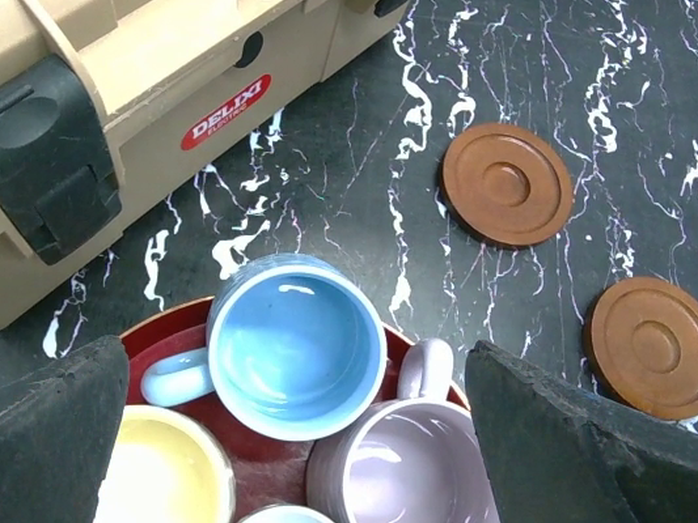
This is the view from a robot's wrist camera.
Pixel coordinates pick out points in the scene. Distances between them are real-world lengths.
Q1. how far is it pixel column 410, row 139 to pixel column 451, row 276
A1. About 0.120 metres, straight-line.

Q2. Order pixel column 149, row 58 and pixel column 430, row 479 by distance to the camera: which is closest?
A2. Pixel column 149, row 58, it seems.

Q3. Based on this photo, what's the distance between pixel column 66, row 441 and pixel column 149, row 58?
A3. Roughly 0.177 metres.

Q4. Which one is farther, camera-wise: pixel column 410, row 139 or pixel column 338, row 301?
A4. Pixel column 410, row 139 lies farther out.

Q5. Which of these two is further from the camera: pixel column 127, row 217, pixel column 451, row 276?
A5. The more distant is pixel column 451, row 276.

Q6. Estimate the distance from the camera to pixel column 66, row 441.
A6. I'd estimate 0.105 metres.

